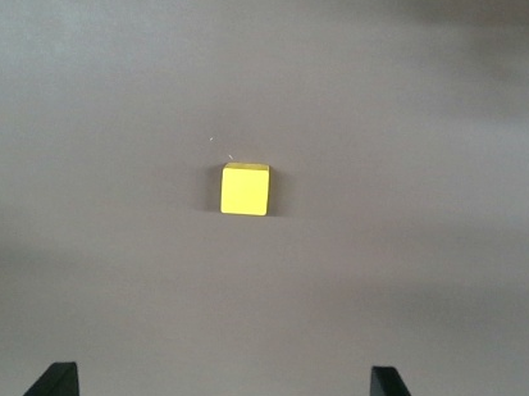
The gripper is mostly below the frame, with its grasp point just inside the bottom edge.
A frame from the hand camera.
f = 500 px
Where along the depth axis is the yellow block, counting from the camera (centimetres)? Just the number.
53.0
How far is the yellow block from the tool's pointing line, up or down, in the wrist camera image (centimetres)? Just the number. Use signs: + is down.
-3.3
